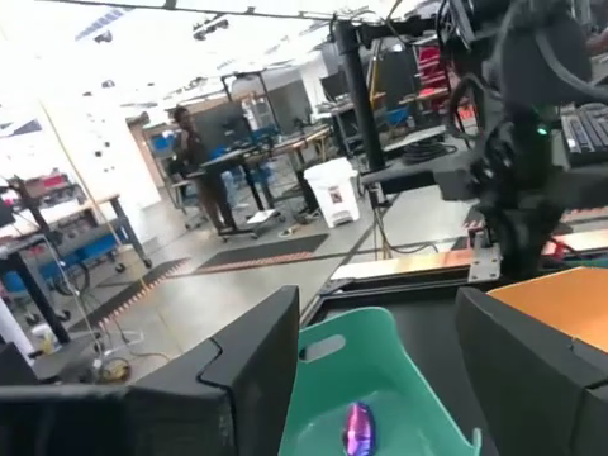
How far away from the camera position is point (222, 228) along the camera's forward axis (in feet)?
16.238

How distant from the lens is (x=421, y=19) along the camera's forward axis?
3.532 feet

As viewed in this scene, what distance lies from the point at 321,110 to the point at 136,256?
2.831m

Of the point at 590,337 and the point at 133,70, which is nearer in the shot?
the point at 590,337

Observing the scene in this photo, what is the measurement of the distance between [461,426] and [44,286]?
11.726 ft

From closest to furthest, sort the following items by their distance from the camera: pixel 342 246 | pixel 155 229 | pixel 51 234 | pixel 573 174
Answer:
1. pixel 573 174
2. pixel 51 234
3. pixel 342 246
4. pixel 155 229

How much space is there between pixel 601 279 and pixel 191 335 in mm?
2803

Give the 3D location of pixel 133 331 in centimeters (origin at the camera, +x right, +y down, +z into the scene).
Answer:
(-134.1, 82.0, 337.0)

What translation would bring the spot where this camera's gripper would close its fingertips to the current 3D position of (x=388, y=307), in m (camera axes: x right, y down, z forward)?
(0.130, 0.120, 0.606)

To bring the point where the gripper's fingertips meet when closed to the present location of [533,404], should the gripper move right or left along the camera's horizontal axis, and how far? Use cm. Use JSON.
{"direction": "right", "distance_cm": 2.0}

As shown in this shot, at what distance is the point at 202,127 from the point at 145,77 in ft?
4.176

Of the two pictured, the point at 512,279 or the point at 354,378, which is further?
the point at 512,279

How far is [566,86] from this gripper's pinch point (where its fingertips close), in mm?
249

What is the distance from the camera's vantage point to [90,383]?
2.753 m

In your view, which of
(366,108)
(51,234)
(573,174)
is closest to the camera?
(573,174)

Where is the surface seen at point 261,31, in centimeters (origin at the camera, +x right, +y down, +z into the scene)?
(-50.4, -239.9, 506.6)

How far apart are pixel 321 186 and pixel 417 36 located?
9.121 feet

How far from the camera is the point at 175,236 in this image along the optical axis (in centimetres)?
565.3

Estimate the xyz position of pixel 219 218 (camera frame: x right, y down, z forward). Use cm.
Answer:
(-96.8, -10.9, 490.6)

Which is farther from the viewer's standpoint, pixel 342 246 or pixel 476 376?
pixel 342 246

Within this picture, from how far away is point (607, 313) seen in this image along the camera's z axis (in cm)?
47.5

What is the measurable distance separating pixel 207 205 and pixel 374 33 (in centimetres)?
403.2

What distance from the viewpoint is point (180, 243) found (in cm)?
542.8

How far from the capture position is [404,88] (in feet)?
15.856

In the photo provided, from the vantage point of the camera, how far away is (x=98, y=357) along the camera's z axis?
3012mm

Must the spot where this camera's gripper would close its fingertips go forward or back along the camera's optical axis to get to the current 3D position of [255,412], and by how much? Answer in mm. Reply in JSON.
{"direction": "back", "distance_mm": 41}

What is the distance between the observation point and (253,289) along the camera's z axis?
330.8cm
